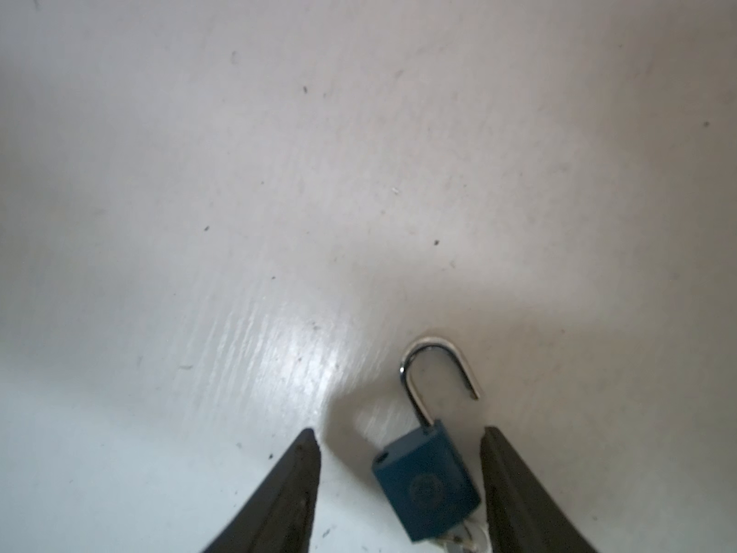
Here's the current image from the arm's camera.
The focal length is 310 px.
Need depth of the spot at (255, 425) from the camera.
Answer: The camera is separated from the spot at (255, 425) by 0.111 meters.
i need the depth for the spot at (376, 371)
Answer: In this image, the depth of the spot at (376, 371) is roughly 0.101 meters.
Find the depth of the spot at (617, 179).
Answer: The photo places the spot at (617, 179) at a depth of 0.080 meters.
Using depth, how far is the spot at (653, 153) from the spot at (376, 371)?
Answer: The direct distance between the spot at (653, 153) and the spot at (376, 371) works out to 0.100 meters.
Estimate the camera's range to the spot at (378, 480).
Answer: Along the camera's viewing axis, the spot at (378, 480) is 0.095 meters out.
